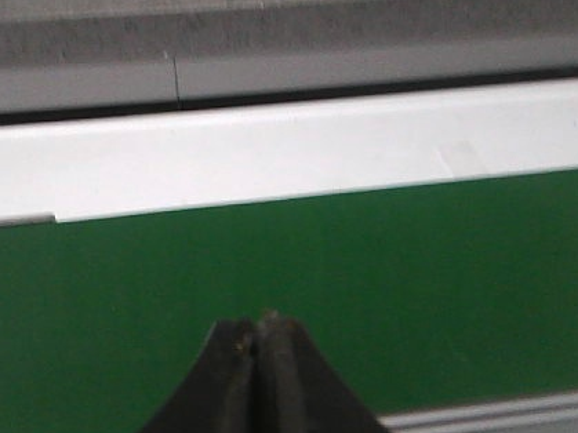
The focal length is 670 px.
The z-distance from the camera to the spot at [577, 3] is 0.582 m.
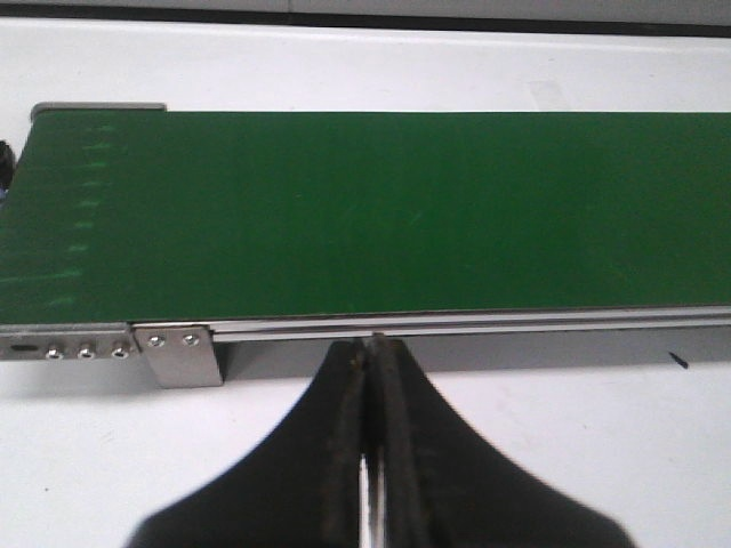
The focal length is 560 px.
The z-distance from the camera to the spot at [15, 117] is 0.426 m.
